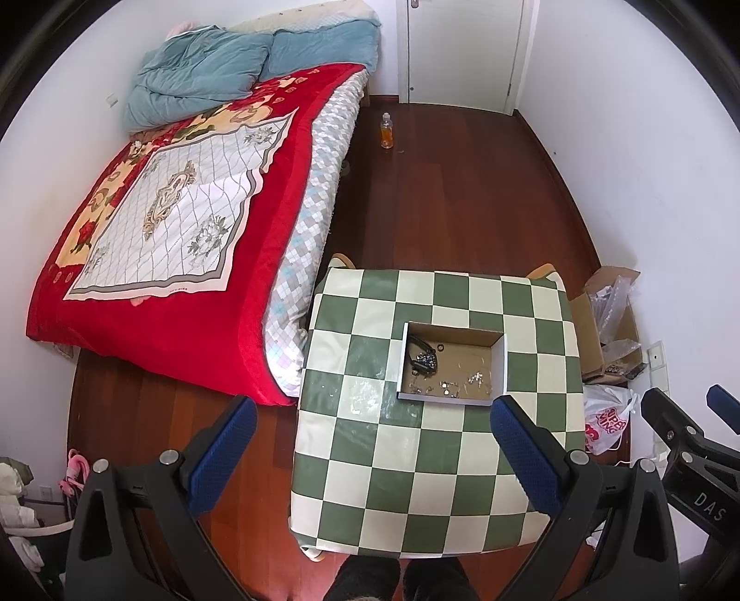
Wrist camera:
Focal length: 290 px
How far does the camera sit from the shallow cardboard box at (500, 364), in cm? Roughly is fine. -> Depth: 46cm.
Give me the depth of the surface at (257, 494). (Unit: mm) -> Depth: 798mm.
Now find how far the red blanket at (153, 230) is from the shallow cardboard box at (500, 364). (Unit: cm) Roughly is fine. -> My estimate is 104cm.
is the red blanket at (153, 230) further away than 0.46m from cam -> yes
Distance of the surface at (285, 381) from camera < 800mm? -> yes
